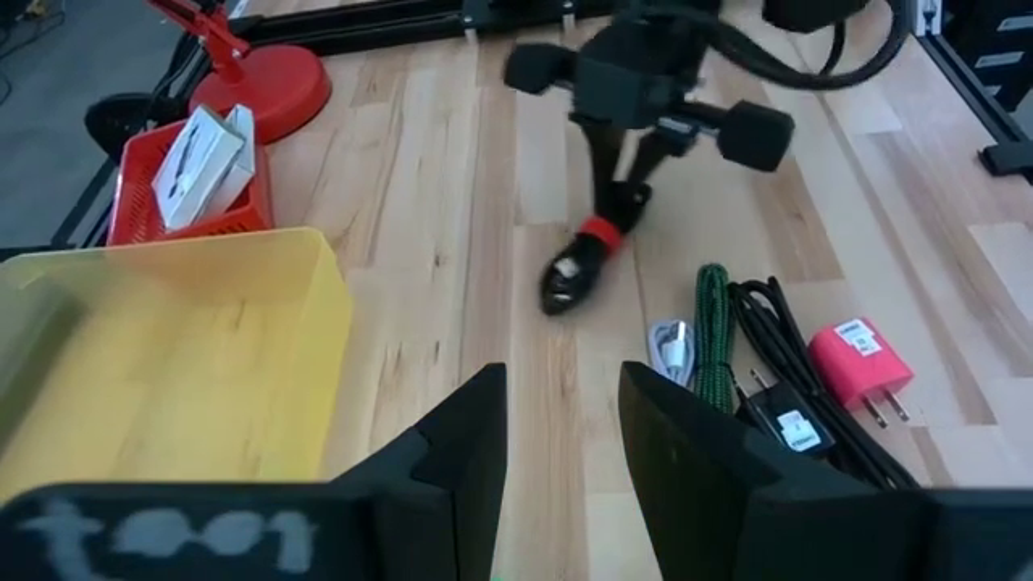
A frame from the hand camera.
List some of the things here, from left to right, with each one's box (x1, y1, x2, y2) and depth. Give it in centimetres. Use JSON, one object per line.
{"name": "yellow plastic bin", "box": [0, 229, 352, 502], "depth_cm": 37.8}
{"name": "red plastic basket", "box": [108, 121, 273, 245], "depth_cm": 41.4}
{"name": "black power cable", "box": [137, 0, 224, 132], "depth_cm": 57.1}
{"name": "red desk lamp", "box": [148, 0, 331, 144], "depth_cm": 53.3}
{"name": "white box", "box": [152, 107, 244, 231], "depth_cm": 38.9}
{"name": "white box", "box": [203, 105, 255, 219], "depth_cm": 42.5}
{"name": "white cable", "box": [647, 320, 694, 389], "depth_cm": 31.3}
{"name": "green braided cable", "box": [694, 265, 734, 413], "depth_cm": 32.1}
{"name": "black power cable", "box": [728, 278, 918, 489], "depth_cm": 31.3}
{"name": "black power adapter", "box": [736, 370, 836, 457], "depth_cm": 26.9}
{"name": "red charger", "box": [809, 318, 914, 428], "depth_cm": 27.7}

